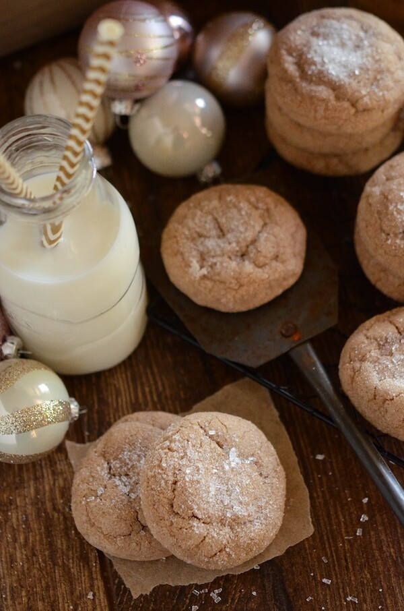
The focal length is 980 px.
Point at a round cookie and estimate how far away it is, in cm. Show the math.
Location: (213, 490)
Endpoints: (203, 412), (225, 568)
Span in the image = sqrt((225 - 203)^2 + (568 - 412)^2) = 158 px
True span: about 7.6 cm
Distance from the camera = focal length * true span / span in the image = 980 * 7.6 / 158 = 47.1 cm
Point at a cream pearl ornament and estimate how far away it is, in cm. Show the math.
Location: (178, 129)
Endpoints: (143, 164), (211, 94)
Span in the image = sqrt((211 - 143)^2 + (164 - 94)^2) = 98 px
True span: about 5.5 cm
Distance from the camera = focal length * true span / span in the image = 980 * 5.5 / 98 = 55.0 cm
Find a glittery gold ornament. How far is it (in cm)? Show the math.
Location: (233, 56)
Endpoints: (229, 104), (238, 11)
Span in the image = sqrt((238 - 229)^2 + (104 - 11)^2) = 93 px
True span: about 5.4 cm
Distance from the camera = focal length * true span / span in the image = 980 * 5.4 / 93 = 56.9 cm
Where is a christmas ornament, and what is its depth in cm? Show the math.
Location: (66, 99)
Endpoints: (38, 72), (109, 137)
Span in the image = sqrt((109 - 38)^2 + (137 - 72)^2) = 96 px
True span: about 5.4 cm
Distance from the camera = focal length * true span / span in the image = 980 * 5.4 / 96 = 55.1 cm
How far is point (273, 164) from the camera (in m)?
0.586
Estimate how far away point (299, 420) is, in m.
0.534
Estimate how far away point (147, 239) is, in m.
0.574
